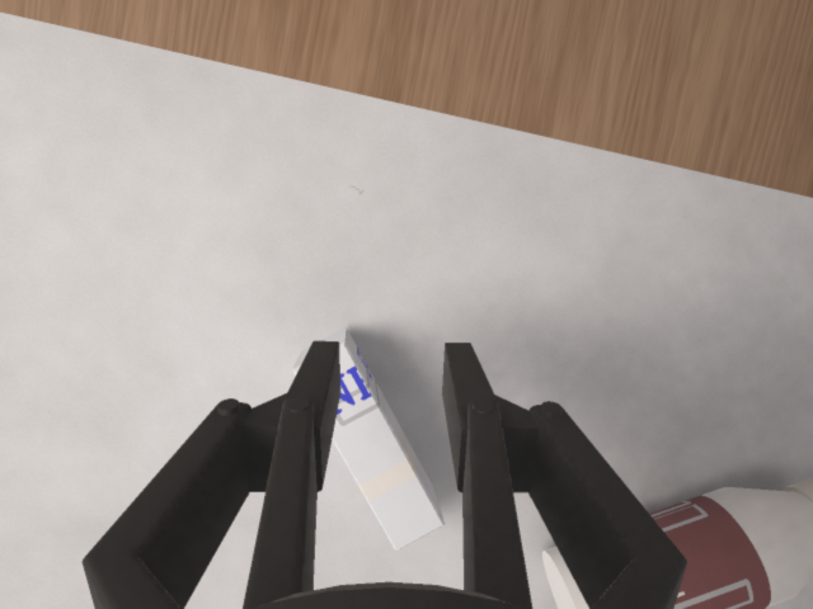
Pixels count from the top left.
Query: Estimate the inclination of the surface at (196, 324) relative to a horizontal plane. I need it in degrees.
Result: roughly 0°
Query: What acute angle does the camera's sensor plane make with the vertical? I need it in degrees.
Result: roughly 82°
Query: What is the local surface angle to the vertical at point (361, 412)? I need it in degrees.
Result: roughly 90°
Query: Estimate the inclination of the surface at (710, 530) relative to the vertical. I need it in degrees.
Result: roughly 29°
